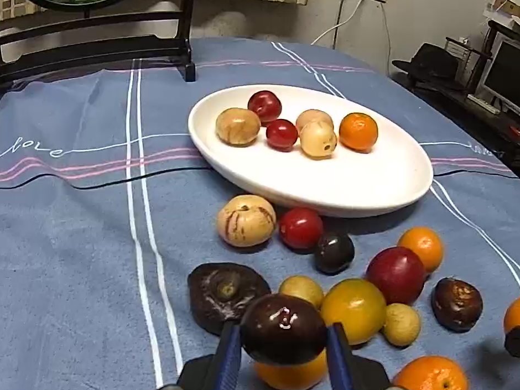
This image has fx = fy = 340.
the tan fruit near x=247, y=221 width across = 0.041 m
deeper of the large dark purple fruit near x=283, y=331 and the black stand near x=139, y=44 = The black stand
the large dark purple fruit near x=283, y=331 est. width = 0.030 m
